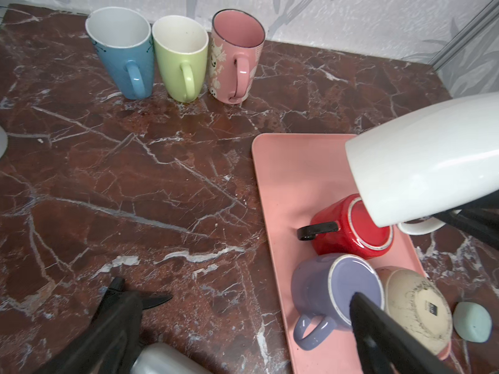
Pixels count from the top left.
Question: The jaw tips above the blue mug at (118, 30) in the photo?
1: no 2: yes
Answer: 1

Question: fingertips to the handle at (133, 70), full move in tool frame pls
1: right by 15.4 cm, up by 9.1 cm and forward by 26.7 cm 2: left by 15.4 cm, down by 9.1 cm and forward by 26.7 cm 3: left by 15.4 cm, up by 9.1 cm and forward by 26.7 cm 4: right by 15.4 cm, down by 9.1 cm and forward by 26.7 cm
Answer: 3

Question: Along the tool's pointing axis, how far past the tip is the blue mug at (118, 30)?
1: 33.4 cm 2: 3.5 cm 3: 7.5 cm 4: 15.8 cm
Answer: 1

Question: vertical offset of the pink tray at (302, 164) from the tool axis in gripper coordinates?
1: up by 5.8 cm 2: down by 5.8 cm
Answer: 2

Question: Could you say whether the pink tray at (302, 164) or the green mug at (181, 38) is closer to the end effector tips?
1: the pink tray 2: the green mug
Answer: 1

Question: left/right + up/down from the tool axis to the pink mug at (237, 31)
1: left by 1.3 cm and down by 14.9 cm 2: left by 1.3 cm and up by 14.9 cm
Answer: 2

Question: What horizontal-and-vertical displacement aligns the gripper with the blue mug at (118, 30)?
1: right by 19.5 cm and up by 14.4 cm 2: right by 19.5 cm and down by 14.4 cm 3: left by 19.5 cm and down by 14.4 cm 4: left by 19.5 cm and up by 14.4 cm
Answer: 4

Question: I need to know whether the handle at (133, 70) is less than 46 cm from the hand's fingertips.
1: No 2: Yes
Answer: 2

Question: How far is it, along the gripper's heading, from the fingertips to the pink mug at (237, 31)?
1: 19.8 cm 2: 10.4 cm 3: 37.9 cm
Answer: 3

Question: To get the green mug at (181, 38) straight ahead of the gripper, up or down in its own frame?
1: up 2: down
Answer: 1

